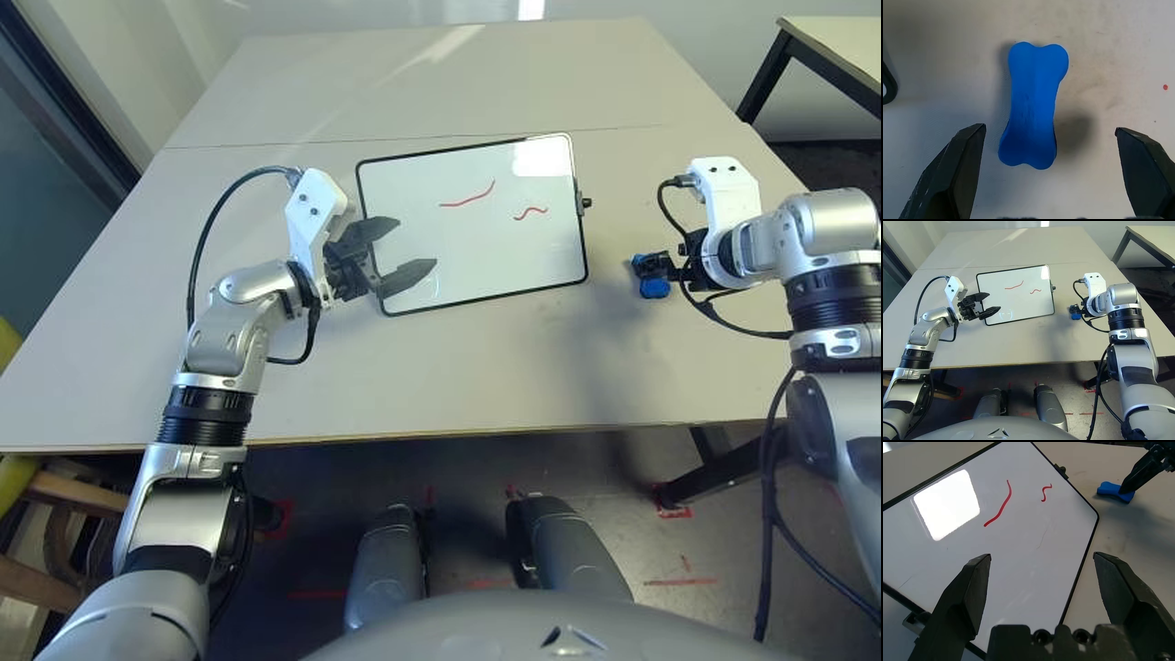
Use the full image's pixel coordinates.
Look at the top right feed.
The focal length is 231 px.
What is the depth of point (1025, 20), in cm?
13.8
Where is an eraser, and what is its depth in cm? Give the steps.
Pixel: (1033, 103)
Edge pixels: (1027, 164), (1039, 46)
Apparent size = √((1039 - 1027)² + (164 - 46)²) = 119 px
Real size ≈ 6.5 cm
Distance = focal length × real size / apparent size = 231 × 6.5 / 119 = 12.6 cm
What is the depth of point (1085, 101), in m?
0.143
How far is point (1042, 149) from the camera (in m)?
0.128
